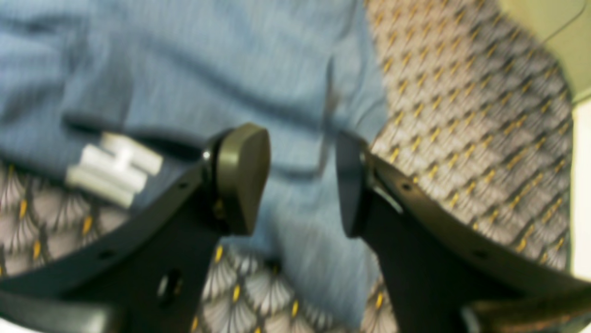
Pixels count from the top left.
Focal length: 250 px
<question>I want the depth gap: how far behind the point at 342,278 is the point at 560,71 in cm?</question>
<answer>12.4 cm.</answer>
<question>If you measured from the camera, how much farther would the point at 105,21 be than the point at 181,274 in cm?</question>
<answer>11.8 cm.</answer>
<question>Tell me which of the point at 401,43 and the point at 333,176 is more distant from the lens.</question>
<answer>The point at 401,43.</answer>
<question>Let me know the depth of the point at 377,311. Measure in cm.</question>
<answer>17.4 cm.</answer>
